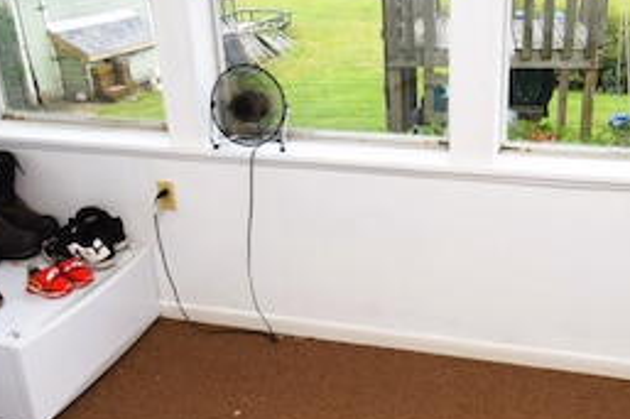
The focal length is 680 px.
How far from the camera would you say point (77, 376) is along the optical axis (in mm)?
2417

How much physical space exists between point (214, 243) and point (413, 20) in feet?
3.67

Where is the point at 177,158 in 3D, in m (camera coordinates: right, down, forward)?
(-0.49, -0.20, 2.58)

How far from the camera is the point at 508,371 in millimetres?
2391

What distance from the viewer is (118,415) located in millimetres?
2357

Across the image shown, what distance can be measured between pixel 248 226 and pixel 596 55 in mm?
1371

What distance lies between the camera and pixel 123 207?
9.01ft

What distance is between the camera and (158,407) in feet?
7.79

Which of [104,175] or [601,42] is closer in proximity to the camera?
[601,42]

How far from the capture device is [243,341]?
269 centimetres

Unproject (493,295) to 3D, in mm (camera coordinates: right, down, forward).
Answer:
(639, 300, 2363)

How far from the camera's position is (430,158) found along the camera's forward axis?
230 cm

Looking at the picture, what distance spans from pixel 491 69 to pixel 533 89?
226 millimetres

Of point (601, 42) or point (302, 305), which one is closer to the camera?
point (601, 42)

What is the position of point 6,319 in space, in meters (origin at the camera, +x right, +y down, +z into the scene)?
(-0.94, 0.33, 2.26)

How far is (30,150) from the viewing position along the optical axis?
279cm

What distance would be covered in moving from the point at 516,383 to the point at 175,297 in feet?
4.48

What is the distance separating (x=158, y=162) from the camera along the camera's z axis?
2617mm

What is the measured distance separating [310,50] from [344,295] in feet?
2.99

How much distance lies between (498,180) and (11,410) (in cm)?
170
